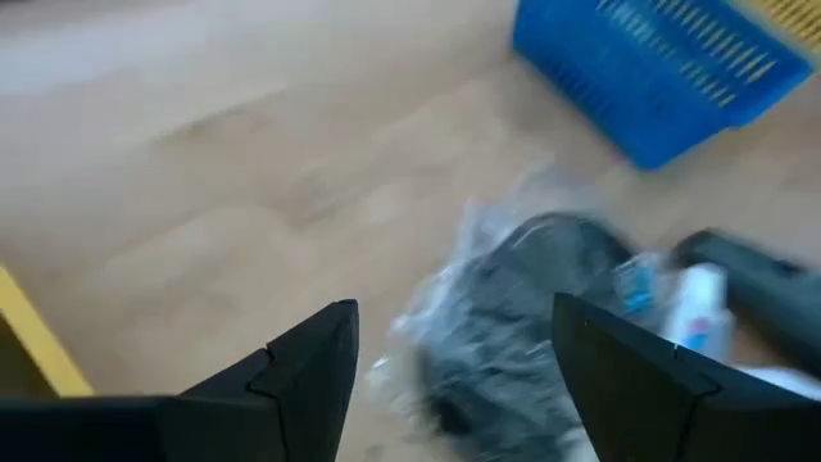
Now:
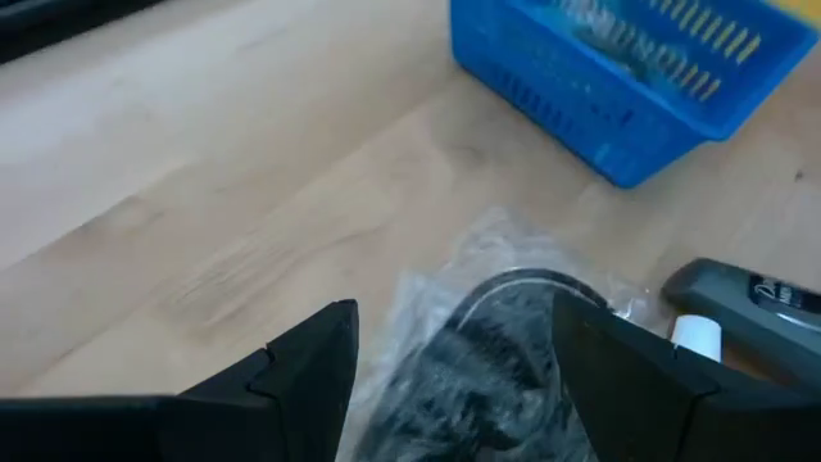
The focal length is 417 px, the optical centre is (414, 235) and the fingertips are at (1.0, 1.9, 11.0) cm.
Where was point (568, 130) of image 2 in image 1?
[608, 112]
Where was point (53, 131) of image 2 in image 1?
[169, 42]
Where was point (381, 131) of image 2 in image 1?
[447, 92]
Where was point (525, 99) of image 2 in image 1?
[572, 83]
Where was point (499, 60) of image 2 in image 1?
[556, 47]
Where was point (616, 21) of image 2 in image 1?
[653, 34]
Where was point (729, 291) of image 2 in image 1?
[733, 253]
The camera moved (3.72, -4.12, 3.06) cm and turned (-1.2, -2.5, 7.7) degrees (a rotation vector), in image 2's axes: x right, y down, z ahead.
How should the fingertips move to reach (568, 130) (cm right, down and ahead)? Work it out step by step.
Match in image 1: (608, 112)
Lens distortion: small
Corrected for the turn = (608, 112) rotated by (1.2, 2.5, -7.7) degrees = (613, 73)
Disparity in y = 73 - 130 = -57 px
Pixels from centre = 73 - 235 = -162 px
Depth = (focal length * move down - pixels from centre * move ahead) / disparity = (417 * (-4.12) - (-162) * 3.06) / (-57) = (-1718.04 - (-495.72)) / (-57) = -1222.32 / (-57) = 21.4 cm
Right of the camera = (x - centre x) * depth / focal length = (568 - 414) * 21.4 / 417 = 7.9 cm
Down from the camera = (y - centre y) * depth / focal length = (130 - 235) * 21.4 / 417 = -5.4 cm
From the fingertips = (right, down, depth) - fingertips = (7.9, -5.4, 21.4) - (1.0, 1.9, 11.0) = (6.9, -7.3, 10.4) cm
Between the fingers? no
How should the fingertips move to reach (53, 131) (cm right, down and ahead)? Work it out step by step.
Match in image 1: (169, 42)
Lens distortion: small
Corrected for the turn = (169, 42) rotated by (1.2, 2.5, -7.7) degrees = (167, 69)
Disparity in x = 167 - 53 = 114 px
Pixels from centre = 167 - 414 = -247 px
Depth = (focal length * move right - pixels from centre * move ahead) / disparity = (417 * 3.72 - (-247) * 3.06) / 114 = (1551.24 - (-755.82)) / 114 = 2307.06 / 114 = 20.2 cm
Right of the camera: about -17.7 cm
Down from the camera: about -5.1 cm
From the fingertips = (right, down, depth) - fingertips = (-17.7, -5.1, 20.2) - (1.0, 1.9, 11.0) = (-18.7, -7.0, 9.2) cm
Between the fingers? no
